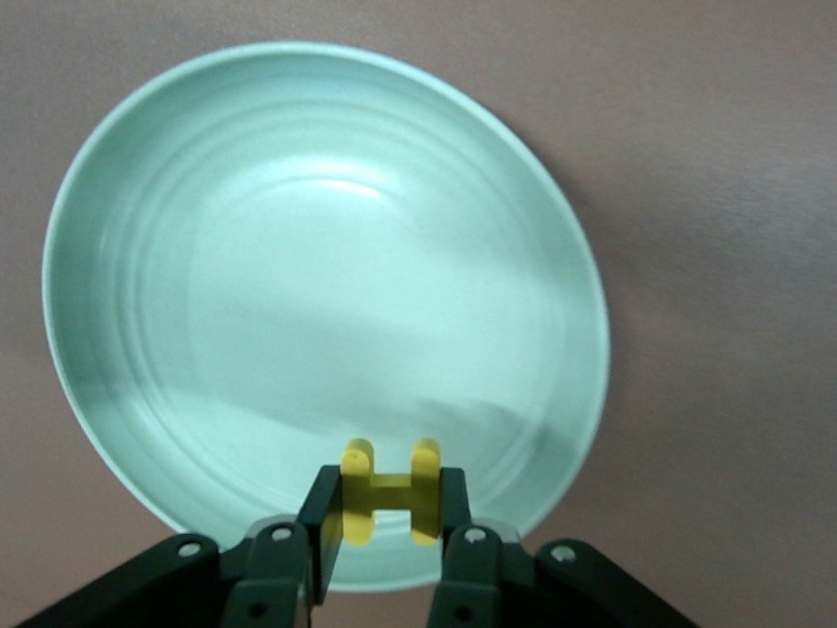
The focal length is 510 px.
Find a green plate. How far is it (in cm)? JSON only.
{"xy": [156, 198], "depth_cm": 18.2}
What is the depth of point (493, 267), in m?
0.177
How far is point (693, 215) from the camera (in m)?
0.170
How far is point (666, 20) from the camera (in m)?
0.154
